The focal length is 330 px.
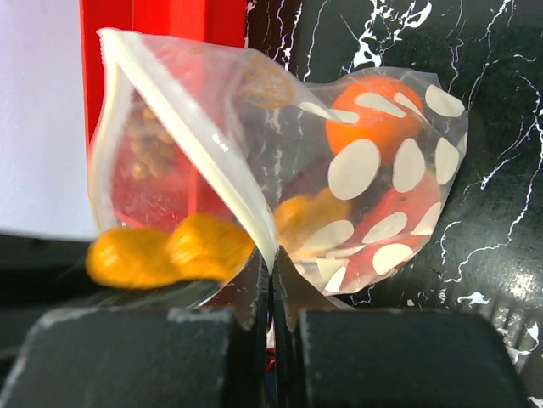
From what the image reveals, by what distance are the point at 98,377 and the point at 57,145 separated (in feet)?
2.41

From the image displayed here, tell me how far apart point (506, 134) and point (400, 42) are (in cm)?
11.4

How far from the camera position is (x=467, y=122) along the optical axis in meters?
0.26

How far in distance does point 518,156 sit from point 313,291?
230mm

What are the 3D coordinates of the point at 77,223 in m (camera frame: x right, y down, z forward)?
(-0.428, 0.035, 0.715)

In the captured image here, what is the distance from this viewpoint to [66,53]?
0.59 m

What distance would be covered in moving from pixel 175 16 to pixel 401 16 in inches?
13.28

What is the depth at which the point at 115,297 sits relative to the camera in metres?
0.15

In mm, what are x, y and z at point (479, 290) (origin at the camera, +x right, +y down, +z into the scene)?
(167, 67, 267)

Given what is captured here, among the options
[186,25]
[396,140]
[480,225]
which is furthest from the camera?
[186,25]

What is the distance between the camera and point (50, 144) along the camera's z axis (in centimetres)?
62.2

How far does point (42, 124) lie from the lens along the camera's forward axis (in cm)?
60.2

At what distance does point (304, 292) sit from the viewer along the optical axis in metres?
0.09

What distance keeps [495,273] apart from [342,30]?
0.822 ft

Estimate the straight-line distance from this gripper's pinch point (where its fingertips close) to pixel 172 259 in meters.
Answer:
0.05

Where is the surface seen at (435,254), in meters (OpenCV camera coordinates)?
(0.139, 0.041, 0.286)

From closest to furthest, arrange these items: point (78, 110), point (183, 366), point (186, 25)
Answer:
point (183, 366) < point (186, 25) < point (78, 110)

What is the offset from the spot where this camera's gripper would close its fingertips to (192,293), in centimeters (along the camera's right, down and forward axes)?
(-4.0, 2.4, 1.7)

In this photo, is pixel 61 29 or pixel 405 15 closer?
pixel 405 15

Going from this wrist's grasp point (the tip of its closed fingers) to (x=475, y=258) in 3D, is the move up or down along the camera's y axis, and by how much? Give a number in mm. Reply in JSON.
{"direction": "down", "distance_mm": 22}

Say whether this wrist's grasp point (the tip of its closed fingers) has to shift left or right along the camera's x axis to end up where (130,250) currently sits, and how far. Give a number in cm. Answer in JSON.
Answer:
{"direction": "left", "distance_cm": 6.1}

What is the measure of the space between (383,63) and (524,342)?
25.3cm

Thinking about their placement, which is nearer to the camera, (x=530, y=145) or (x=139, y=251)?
(x=139, y=251)

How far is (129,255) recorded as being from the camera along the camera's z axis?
0.14m

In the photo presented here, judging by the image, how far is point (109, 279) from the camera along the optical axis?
14.4cm

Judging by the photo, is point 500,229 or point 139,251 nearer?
point 139,251

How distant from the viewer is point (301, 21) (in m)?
0.34
